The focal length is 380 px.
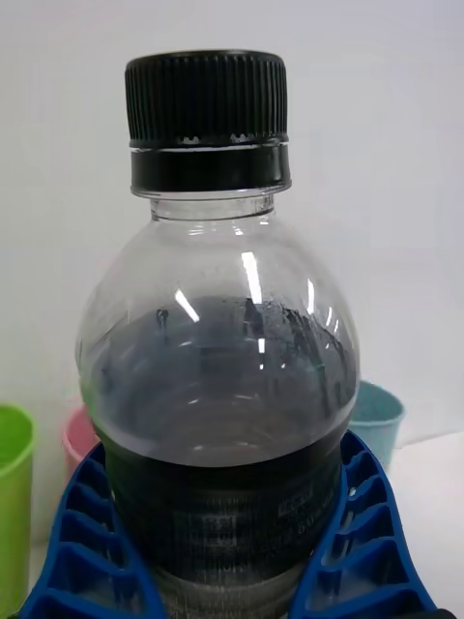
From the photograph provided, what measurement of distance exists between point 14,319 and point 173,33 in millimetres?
343

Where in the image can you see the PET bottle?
(217,387)

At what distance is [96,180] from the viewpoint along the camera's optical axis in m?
0.411

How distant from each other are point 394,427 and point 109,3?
52.6 centimetres

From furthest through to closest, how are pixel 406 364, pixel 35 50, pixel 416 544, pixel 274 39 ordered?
pixel 406 364 → pixel 416 544 → pixel 274 39 → pixel 35 50

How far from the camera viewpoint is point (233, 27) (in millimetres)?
416

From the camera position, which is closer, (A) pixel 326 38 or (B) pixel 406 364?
(A) pixel 326 38

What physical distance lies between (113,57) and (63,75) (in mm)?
54

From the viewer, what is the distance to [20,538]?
0.289 meters

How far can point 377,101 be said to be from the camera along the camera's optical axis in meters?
0.525

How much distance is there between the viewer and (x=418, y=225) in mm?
628

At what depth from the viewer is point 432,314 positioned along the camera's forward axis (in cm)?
71.1

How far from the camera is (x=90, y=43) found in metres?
0.370

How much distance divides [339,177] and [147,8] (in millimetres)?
309

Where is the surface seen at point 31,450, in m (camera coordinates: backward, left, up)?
(-0.283, 0.149, -0.104)

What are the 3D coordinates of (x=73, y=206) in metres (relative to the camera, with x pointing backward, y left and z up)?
(-0.407, 0.169, 0.113)

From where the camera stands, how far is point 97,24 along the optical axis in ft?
1.204

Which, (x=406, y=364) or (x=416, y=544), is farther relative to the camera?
(x=406, y=364)
